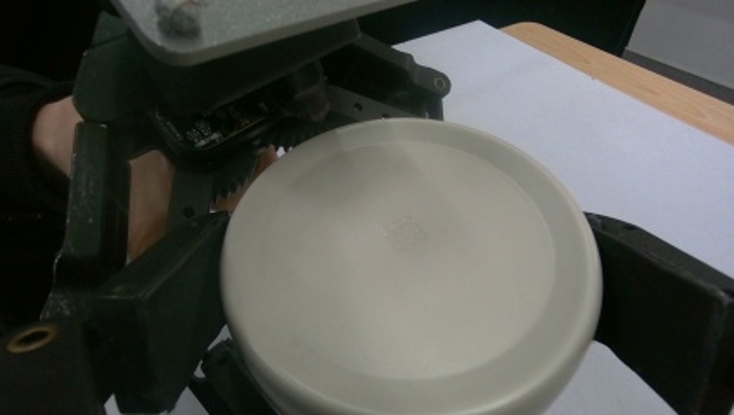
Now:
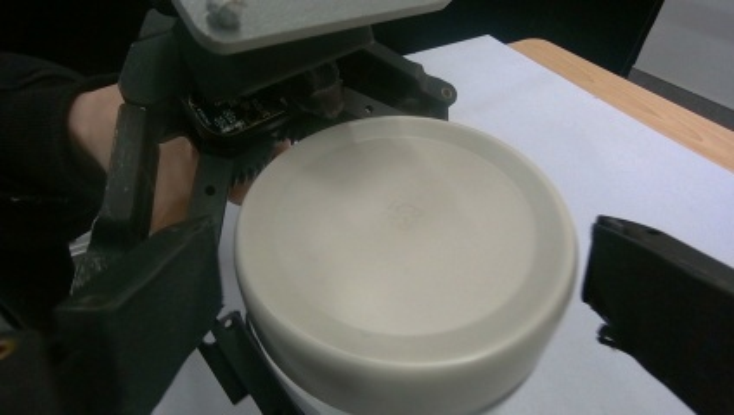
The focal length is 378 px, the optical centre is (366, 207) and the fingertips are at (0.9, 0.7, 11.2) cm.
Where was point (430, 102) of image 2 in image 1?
[422, 94]
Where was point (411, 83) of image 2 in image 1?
[401, 75]
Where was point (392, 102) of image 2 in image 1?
[382, 98]
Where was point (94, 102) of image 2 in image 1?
[59, 114]
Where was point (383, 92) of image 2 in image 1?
[371, 87]
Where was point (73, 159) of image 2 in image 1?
[42, 175]
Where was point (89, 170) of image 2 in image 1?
[59, 185]
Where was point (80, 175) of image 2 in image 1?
[51, 191]
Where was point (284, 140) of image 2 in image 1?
[268, 147]
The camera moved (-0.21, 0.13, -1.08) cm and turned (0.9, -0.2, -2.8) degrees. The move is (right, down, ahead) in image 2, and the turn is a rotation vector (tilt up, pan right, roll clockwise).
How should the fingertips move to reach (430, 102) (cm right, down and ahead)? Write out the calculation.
In image 1: (422, 94)
Lens distortion: small
Corrected for the turn = (422, 94) rotated by (-0.9, 0.2, 2.8) degrees = (428, 103)
Parallax in x = 428 - 430 = -2 px, too small to triangulate
Depth ~ 14.9 cm
Right of the camera = (x - centre x) * depth / focal length = (430 - 366) * 14.9 / 378 = 2.5 cm
Down from the camera = (y - centre y) * depth / focal length = (102 - 207) * 14.9 / 378 = -4.1 cm
From the fingertips = (right, down, depth) - fingertips = (2.5, -4.1, 14.9) - (0.9, 0.7, 11.2) = (1.6, -4.8, 3.7) cm
Would closing now pinch that exact spot? no
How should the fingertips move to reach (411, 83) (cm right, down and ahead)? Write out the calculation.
In image 1: (401, 75)
Lens distortion: small
Corrected for the turn = (401, 75) rotated by (-0.9, 0.2, 2.8) degrees = (408, 83)
Parallax in x = 408 - 411 = -3 px, too small to triangulate
Depth ~ 14.3 cm
Right of the camera = (x - centre x) * depth / focal length = (411 - 366) * 14.3 / 378 = 1.7 cm
Down from the camera = (y - centre y) * depth / focal length = (83 - 207) * 14.3 / 378 = -4.7 cm
From the fingertips = (right, down, depth) - fingertips = (1.7, -4.7, 14.3) - (0.9, 0.7, 11.2) = (0.8, -5.4, 3.1) cm
Would closing now pinch that exact spot? no
